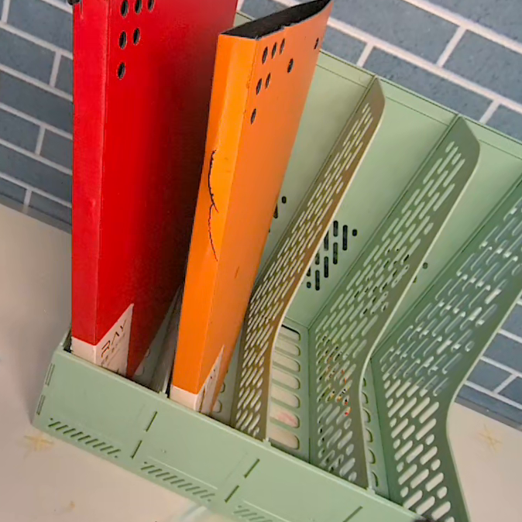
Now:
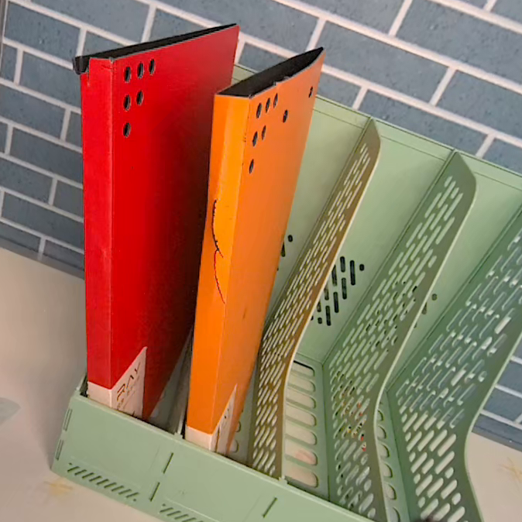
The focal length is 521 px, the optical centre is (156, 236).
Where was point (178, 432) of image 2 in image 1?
[163, 391]
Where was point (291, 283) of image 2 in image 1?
[283, 245]
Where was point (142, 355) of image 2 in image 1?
[128, 312]
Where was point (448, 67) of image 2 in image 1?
[458, 26]
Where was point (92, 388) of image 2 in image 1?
[76, 343]
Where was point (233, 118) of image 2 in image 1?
[237, 61]
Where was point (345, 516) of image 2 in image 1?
[327, 479]
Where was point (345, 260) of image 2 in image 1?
[339, 224]
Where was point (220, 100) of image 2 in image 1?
[224, 40]
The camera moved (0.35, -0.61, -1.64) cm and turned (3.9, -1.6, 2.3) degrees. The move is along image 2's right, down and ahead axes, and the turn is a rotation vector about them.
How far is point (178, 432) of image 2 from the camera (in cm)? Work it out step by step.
In image 1: (163, 391)
Lens distortion: small, but non-square pixels can throw off triangulation
Depth ≈ 38.4 cm
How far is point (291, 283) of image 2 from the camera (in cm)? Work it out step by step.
In image 1: (283, 245)
Lens distortion: small
With the camera's turn undone = (283, 245) rotated by (-3.9, 1.6, -2.3) degrees = (300, 275)
Disparity in x = 300 - 291 = 9 px, too small to triangulate
Depth ≈ 54.5 cm
